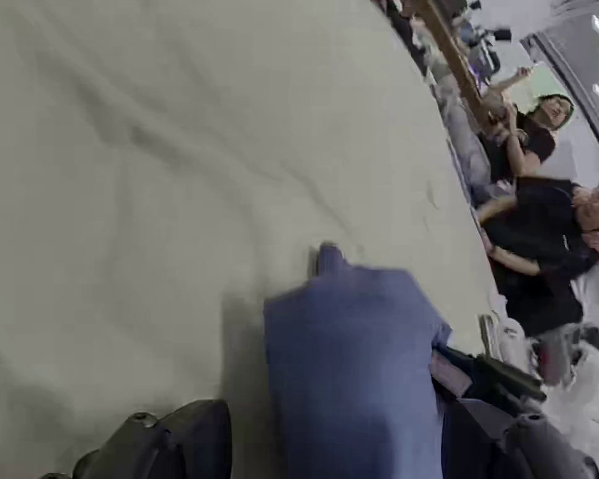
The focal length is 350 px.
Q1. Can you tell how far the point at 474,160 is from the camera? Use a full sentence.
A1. In this image, the depth of the point at 474,160 is roughly 151.0 centimeters.

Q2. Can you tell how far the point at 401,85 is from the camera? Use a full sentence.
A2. In this image, the depth of the point at 401,85 is roughly 59.8 centimeters.

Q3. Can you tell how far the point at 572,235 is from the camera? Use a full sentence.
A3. In this image, the depth of the point at 572,235 is roughly 107.0 centimeters.

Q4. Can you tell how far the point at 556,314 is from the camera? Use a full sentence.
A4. In this image, the depth of the point at 556,314 is roughly 109.6 centimeters.

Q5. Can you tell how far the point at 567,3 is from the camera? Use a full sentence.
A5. In this image, the depth of the point at 567,3 is roughly 409.9 centimeters.

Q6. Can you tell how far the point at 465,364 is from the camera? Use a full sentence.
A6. In this image, the depth of the point at 465,364 is roughly 24.9 centimeters.

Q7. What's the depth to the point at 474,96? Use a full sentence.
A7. From the lens, the point at 474,96 is about 163.2 centimeters away.

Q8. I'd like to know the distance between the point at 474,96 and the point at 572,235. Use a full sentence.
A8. The point at 474,96 and the point at 572,235 sit about 94.8 centimeters from each other.

